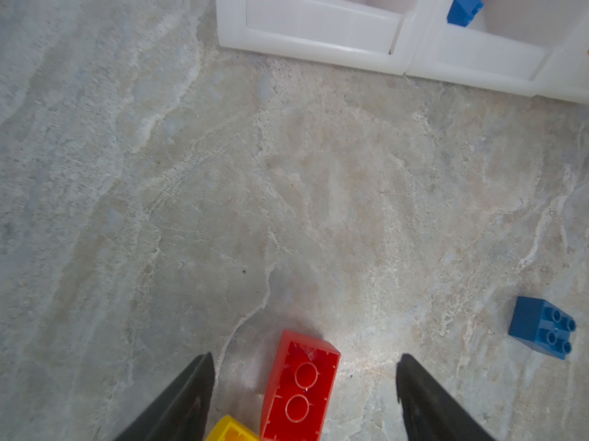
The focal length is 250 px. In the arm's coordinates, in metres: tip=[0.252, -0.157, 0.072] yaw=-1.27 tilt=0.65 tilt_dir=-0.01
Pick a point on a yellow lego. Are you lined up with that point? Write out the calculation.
Yellow lego: at (225, 426)
Going straight down, the gripper lands at: (282, 333)
Gap right in the picture ≈ -0.029 m
Gap up in the picture ≈ -0.039 m
Picture right, in the arm's axes = (cos(yaw), sin(yaw)) = (cos(-1.27), sin(-1.27)) = (0.296, -0.955)
Picture up, in the arm's axes = (-sin(yaw), cos(yaw)) = (0.955, 0.296)
Move = gap right × picture right + gap up × picture up = -0.029 × (0.296, -0.955) + (-0.039) × (0.955, 0.296) = (-0.046, 0.016) m
New position = tip + move = (0.252, -0.157) + (-0.046, 0.016) = (0.206, -0.141) m
Length of the move = √((-0.046)² + 0.016²) = 0.049 m
Lined up (within 0.02 m)? 0.049 ≥ 0.02, so no
